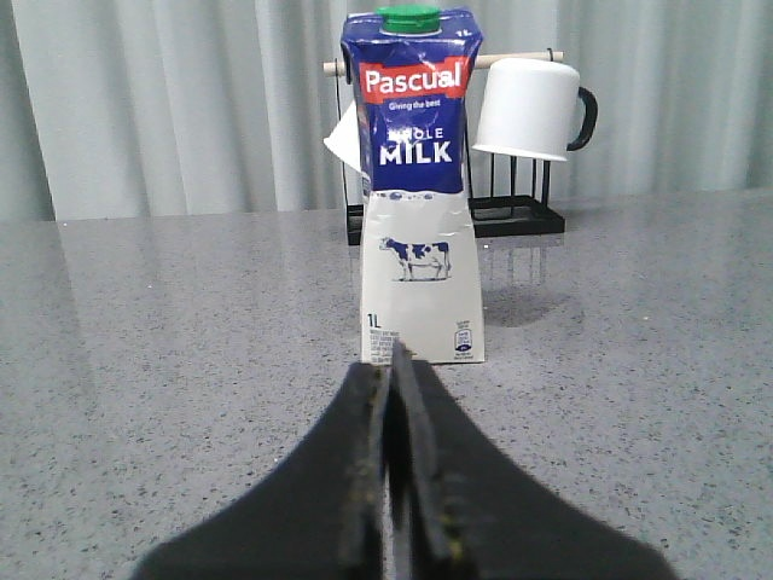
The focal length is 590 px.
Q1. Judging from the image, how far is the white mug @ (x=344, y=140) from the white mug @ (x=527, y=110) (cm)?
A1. 17.2 centimeters

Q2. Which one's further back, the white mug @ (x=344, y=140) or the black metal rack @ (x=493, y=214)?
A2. the black metal rack

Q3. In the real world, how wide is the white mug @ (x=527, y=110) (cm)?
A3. 8.6 centimeters

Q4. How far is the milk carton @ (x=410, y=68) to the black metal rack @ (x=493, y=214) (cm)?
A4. 40.4 centimeters

